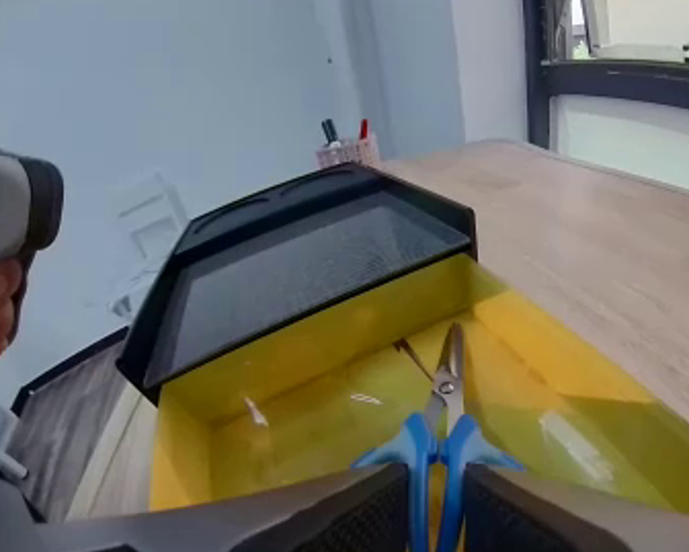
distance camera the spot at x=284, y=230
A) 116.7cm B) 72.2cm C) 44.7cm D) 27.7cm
D) 27.7cm
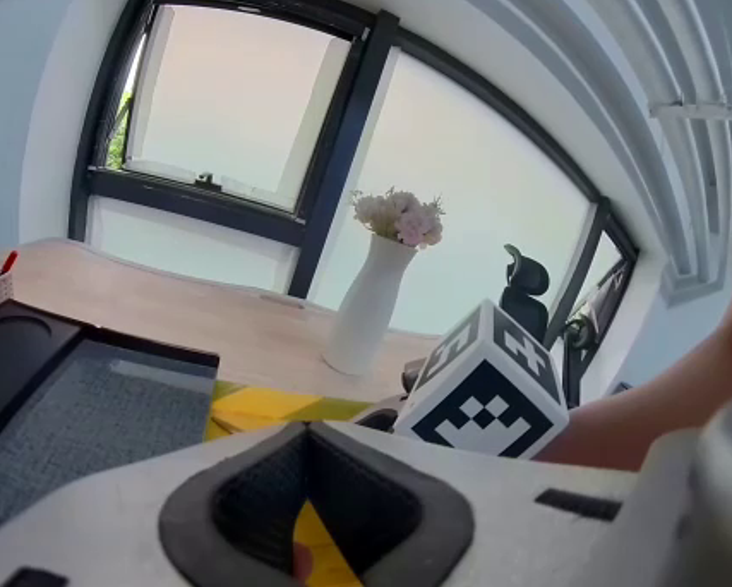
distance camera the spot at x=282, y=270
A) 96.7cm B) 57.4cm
A) 96.7cm
